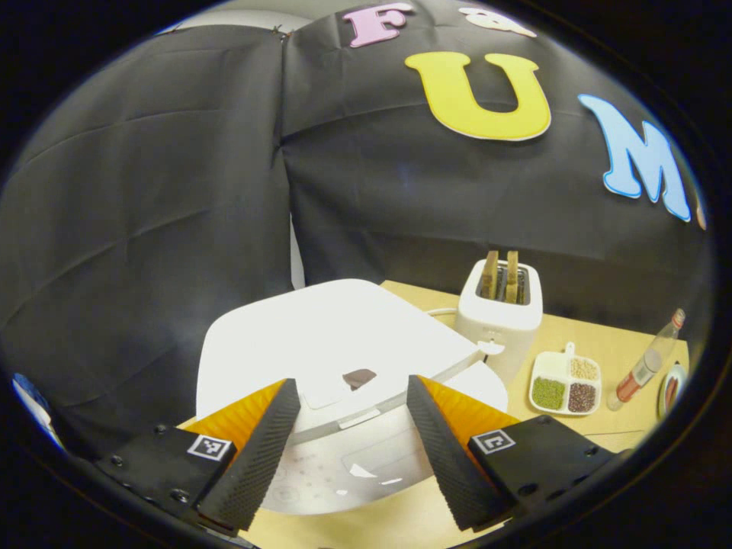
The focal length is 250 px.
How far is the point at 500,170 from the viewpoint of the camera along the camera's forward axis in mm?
445

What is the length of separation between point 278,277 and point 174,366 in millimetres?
527

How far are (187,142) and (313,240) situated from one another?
0.59 m

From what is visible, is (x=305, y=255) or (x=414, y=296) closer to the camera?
(x=414, y=296)

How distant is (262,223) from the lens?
75.7 cm

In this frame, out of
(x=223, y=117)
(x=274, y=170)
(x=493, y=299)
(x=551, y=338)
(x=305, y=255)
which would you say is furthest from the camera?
(x=305, y=255)

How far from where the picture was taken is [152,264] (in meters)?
0.47

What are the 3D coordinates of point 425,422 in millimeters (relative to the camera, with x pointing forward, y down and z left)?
(104, 88, -33)

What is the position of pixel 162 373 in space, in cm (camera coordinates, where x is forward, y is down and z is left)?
(49.9, 35.2, 63.4)

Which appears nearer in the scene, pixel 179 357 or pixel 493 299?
pixel 493 299

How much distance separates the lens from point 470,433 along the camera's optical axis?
7.5 cm

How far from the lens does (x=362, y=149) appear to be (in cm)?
59.3

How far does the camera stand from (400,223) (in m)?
0.65

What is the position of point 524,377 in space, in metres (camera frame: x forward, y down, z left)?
(0.341, 0.210, -0.298)

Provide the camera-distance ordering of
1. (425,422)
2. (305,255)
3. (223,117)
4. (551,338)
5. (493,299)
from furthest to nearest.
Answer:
(305,255) → (223,117) → (551,338) → (493,299) → (425,422)

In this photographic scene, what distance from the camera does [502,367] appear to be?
1.035 feet

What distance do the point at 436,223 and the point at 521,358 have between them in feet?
1.39

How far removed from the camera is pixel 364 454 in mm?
109

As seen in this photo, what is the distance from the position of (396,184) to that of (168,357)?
0.89m

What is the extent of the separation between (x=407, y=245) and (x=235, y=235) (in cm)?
53.2

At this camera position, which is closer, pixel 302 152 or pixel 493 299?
pixel 493 299

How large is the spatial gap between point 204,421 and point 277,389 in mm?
57

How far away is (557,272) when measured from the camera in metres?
0.46
